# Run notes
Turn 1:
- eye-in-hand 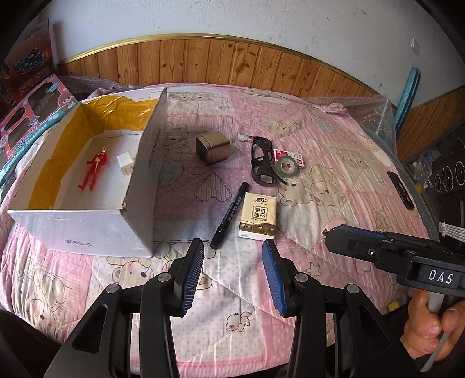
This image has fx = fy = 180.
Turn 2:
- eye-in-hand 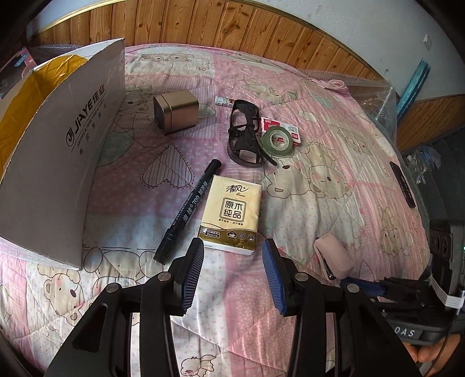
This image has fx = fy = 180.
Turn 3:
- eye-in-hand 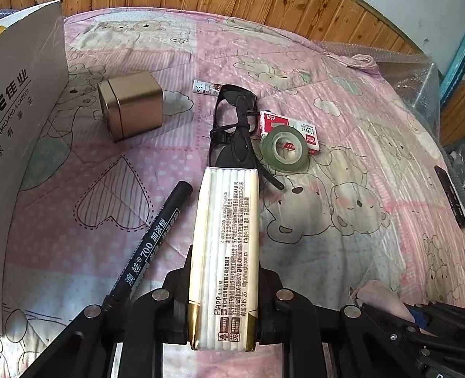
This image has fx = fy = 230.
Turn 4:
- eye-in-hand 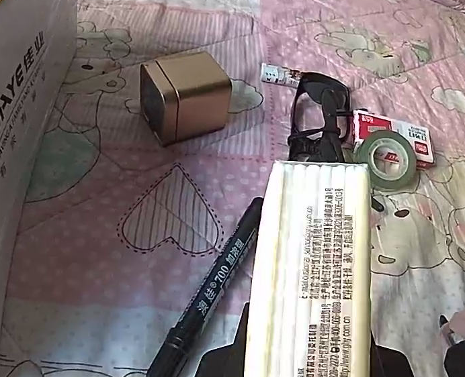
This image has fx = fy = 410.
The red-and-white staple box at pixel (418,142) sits 319 millimeters from the camera.
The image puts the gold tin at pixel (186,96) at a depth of 268 millimeters.
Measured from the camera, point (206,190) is 274 millimeters away.
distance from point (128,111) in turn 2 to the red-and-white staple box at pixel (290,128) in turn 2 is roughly 277 millimeters
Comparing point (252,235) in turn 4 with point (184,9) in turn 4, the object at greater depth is point (184,9) in turn 4.
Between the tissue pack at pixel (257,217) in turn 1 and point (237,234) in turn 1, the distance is 41 millimeters.
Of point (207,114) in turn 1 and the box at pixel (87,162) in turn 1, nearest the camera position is the box at pixel (87,162) in turn 1.
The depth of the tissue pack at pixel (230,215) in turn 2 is 167 millimeters.
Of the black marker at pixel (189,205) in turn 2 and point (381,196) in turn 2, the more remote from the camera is point (381,196) in turn 2.
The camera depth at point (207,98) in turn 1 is 548 millimeters.
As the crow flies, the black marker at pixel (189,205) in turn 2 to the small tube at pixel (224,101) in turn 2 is 217 millimeters.
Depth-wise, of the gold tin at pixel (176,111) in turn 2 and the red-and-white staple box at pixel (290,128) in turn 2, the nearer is the gold tin.
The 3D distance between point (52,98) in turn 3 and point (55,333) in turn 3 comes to 237 millimeters.
